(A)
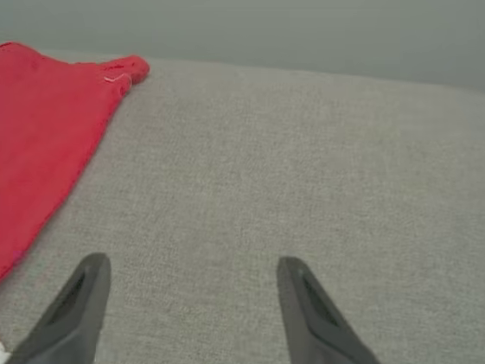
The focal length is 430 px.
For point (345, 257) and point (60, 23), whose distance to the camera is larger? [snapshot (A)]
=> point (60, 23)
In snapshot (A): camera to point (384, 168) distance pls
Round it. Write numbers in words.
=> thirty-three centimetres
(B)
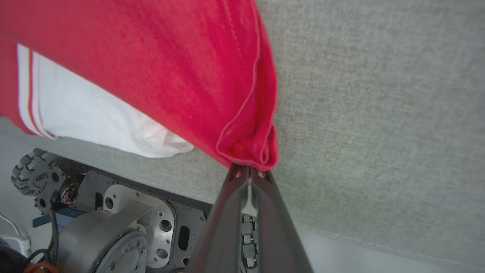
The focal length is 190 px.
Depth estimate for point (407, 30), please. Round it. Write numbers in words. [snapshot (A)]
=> fifty-seven centimetres
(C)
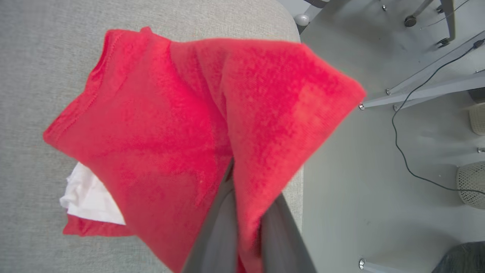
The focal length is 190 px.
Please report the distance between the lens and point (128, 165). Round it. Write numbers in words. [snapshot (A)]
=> thirty centimetres
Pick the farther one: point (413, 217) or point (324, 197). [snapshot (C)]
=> point (413, 217)
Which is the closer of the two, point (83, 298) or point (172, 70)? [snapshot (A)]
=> point (83, 298)
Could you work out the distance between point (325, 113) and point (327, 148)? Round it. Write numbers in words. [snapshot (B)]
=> two centimetres
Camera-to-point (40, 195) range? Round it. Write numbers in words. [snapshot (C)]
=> fifteen centimetres
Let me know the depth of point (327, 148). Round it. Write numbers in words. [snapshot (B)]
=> ten centimetres
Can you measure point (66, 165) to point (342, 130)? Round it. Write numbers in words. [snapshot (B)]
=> fifty-six centimetres
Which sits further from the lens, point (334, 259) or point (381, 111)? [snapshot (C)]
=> point (381, 111)
